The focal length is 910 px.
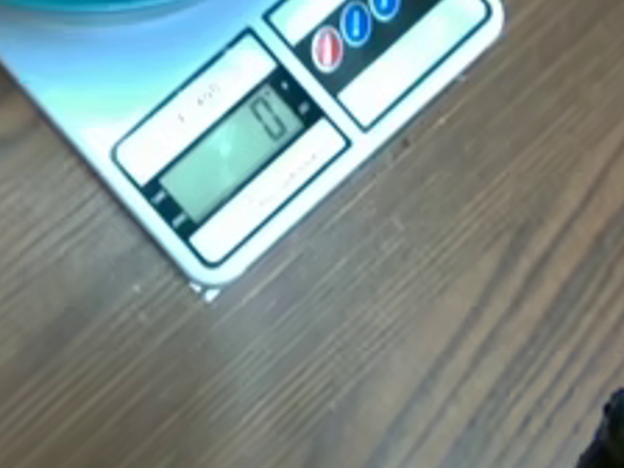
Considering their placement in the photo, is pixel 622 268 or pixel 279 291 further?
pixel 622 268

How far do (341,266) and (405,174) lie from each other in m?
0.042

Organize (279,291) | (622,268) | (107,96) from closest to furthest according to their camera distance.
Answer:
(107,96) < (279,291) < (622,268)

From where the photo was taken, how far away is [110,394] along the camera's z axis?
319 mm

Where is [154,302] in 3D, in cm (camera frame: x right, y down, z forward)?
(-5.7, 2.4, 32.4)

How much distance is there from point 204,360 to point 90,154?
84mm

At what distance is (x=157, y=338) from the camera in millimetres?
324

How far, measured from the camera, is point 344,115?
0.326 metres

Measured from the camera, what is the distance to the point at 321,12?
323 mm

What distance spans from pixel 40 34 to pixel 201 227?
88 mm

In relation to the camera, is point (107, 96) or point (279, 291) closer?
point (107, 96)

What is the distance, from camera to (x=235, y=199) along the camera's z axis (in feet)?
1.037

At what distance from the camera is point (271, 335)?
33.1 cm

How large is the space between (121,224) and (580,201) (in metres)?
0.170

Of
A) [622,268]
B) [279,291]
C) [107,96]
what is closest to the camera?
[107,96]

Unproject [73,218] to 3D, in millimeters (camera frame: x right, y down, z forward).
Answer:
(-87, -5, 321)

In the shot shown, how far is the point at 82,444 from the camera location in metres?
0.316

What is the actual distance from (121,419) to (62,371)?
2.6 cm

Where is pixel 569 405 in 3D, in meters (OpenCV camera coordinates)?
(0.089, 0.060, 0.349)

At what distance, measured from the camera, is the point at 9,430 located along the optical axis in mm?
312

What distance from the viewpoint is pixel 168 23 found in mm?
310

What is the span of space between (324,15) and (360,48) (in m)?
0.018
